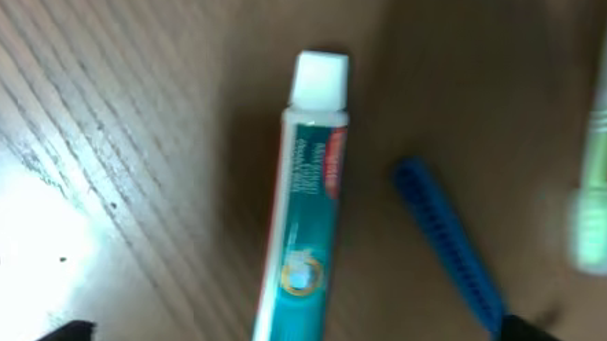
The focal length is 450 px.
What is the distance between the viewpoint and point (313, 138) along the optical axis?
0.153 metres

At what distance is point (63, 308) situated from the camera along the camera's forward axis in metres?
0.165

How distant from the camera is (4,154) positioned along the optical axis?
151 mm

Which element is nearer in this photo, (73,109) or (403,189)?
(73,109)

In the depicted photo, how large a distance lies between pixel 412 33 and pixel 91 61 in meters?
0.116

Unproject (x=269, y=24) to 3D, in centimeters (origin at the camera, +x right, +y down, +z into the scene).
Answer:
(-1.2, -5.2, 15.9)

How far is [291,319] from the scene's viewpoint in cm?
16.9

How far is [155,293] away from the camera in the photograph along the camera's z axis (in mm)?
170

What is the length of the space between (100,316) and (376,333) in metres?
0.114

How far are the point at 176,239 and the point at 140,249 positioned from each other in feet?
0.045

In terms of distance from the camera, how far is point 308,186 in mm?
156

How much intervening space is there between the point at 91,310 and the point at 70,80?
0.086 m

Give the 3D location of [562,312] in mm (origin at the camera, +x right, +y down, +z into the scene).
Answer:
(120, 66, 209)

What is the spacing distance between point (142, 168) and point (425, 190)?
0.358ft

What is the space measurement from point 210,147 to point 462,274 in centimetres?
11.7

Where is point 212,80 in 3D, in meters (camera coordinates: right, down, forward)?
(-0.033, -0.032, 0.159)

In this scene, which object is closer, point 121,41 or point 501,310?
point 121,41

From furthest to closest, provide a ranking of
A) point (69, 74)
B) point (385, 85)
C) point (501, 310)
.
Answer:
point (501, 310)
point (385, 85)
point (69, 74)

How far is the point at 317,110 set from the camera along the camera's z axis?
0.502 ft

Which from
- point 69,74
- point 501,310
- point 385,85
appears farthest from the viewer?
point 501,310

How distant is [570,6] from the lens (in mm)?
179

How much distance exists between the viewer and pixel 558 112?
0.187 meters

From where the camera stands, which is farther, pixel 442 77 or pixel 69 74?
pixel 442 77
